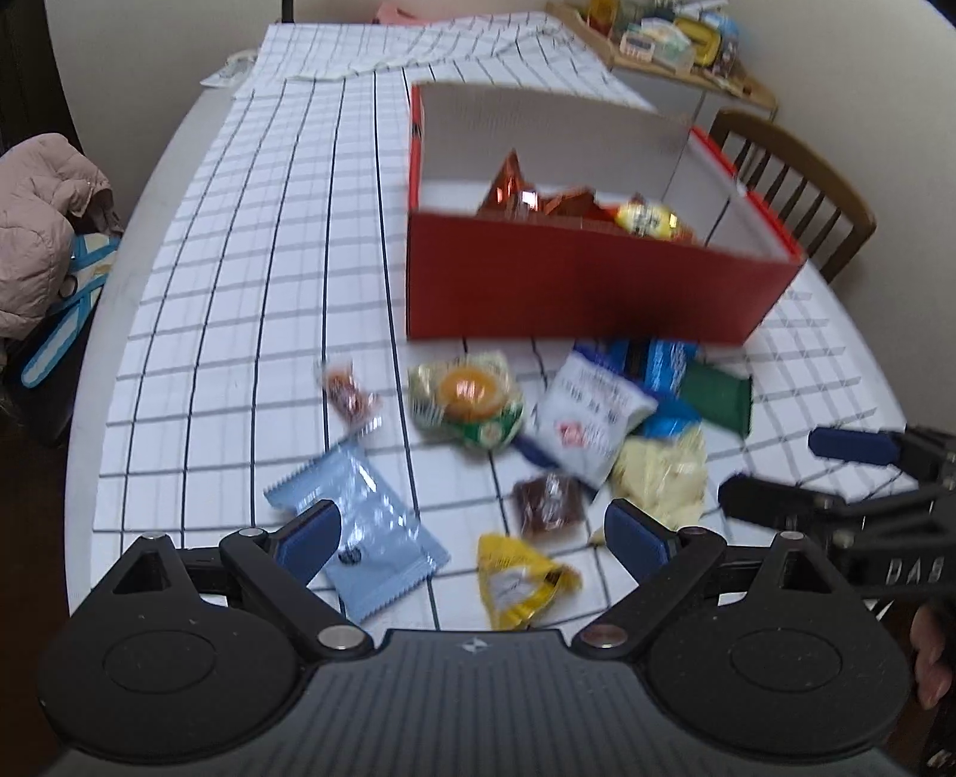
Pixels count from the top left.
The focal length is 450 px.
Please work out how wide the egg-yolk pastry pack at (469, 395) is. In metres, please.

It's about 0.066 metres across.

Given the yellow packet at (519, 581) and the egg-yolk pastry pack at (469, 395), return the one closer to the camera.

The yellow packet, by the look of it.

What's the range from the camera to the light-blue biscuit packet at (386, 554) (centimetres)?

It's 21.8 centimetres away.

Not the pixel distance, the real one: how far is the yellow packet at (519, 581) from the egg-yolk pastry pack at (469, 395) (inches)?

Roughly 4.1 inches.

